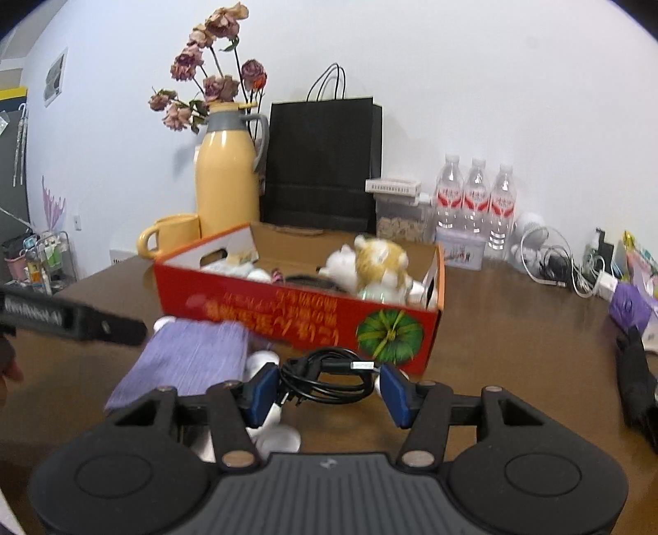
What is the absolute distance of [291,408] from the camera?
0.228 metres

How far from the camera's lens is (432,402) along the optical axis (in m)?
0.083

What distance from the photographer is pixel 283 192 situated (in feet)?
2.186

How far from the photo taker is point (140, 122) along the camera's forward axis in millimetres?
848

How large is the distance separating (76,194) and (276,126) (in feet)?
4.424

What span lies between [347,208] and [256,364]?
44.7 centimetres

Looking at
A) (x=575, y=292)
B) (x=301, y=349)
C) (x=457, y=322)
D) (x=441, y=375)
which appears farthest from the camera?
(x=575, y=292)

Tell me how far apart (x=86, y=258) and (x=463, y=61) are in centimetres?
188.3

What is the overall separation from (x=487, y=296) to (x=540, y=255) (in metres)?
0.276

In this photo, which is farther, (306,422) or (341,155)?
(341,155)

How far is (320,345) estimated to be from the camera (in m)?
0.287

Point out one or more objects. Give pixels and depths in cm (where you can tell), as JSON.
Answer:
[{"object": "coiled black cable", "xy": [325, 376]}, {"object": "red cardboard box", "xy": [288, 312], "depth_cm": 28.3}]

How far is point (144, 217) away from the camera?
3.301ft

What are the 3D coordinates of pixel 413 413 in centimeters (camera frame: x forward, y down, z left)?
(9.2, 3.8, -2.7)

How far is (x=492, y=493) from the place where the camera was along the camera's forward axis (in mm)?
42

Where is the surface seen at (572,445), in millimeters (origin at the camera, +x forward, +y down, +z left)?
(48, 35, -57)

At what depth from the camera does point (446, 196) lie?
0.599 metres

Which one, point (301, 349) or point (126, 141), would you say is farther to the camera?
point (126, 141)
